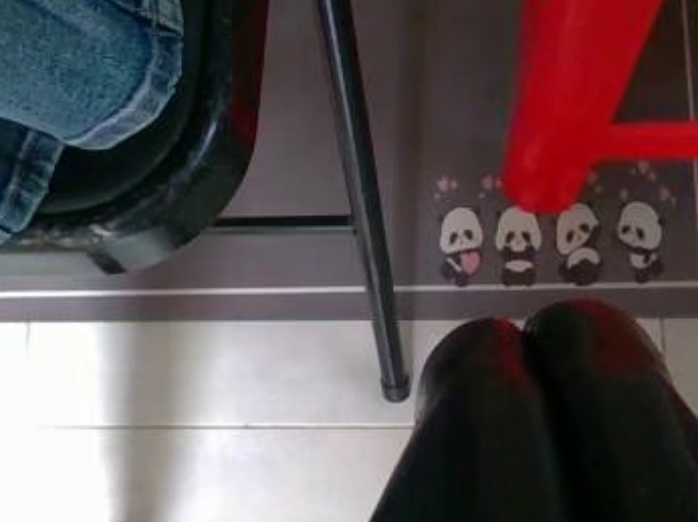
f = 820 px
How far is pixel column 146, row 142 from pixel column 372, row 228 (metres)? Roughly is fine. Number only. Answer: 0.24
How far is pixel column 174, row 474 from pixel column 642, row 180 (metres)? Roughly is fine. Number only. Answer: 0.46
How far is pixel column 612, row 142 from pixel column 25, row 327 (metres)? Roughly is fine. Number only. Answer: 0.53
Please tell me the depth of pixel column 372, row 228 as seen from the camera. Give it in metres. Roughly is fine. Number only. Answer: 0.53
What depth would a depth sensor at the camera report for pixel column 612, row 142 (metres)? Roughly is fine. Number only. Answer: 0.56
